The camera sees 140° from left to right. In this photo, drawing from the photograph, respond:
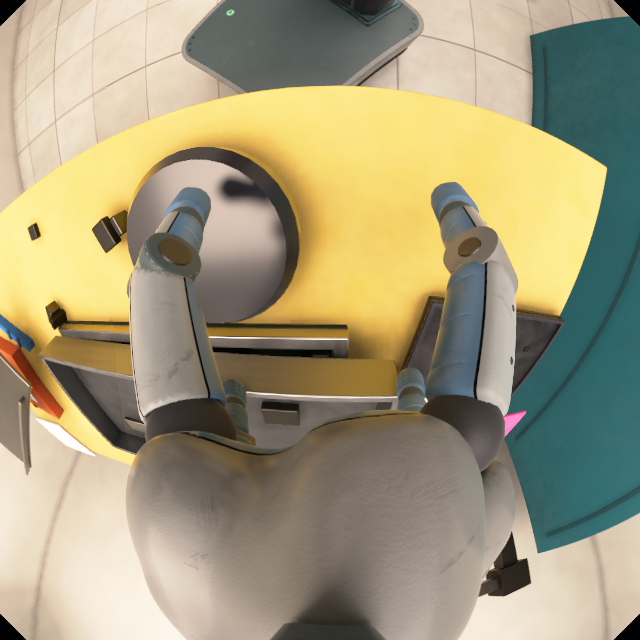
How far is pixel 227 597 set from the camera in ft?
0.073

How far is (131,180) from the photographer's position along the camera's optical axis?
159mm

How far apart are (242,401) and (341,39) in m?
0.756

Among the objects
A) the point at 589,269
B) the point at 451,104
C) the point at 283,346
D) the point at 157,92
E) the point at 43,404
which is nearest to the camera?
the point at 451,104

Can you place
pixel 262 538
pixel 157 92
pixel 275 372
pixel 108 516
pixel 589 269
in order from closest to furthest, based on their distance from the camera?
pixel 262 538 → pixel 275 372 → pixel 589 269 → pixel 157 92 → pixel 108 516

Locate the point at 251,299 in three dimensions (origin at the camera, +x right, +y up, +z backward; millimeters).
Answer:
(-52, 15, -192)

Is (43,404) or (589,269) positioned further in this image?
(589,269)

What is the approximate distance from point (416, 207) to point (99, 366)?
34.1 centimetres

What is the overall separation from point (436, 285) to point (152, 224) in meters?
0.239

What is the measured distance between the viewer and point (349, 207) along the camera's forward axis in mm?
182

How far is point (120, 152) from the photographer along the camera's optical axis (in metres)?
0.142

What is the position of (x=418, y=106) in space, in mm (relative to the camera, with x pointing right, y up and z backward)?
(69, 149, -131)

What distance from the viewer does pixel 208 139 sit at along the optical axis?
147mm

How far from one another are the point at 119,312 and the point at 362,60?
2.341ft

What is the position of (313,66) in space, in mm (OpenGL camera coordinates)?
(-15, 602, -414)

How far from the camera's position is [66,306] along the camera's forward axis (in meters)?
0.240

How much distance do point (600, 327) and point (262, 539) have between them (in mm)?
947

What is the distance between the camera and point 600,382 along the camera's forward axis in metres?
0.442

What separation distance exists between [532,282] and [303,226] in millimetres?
242

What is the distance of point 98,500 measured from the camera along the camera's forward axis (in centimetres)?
87.9

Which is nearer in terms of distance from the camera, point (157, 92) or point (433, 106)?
point (433, 106)

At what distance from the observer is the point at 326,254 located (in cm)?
20.7

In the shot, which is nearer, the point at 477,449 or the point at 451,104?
the point at 477,449
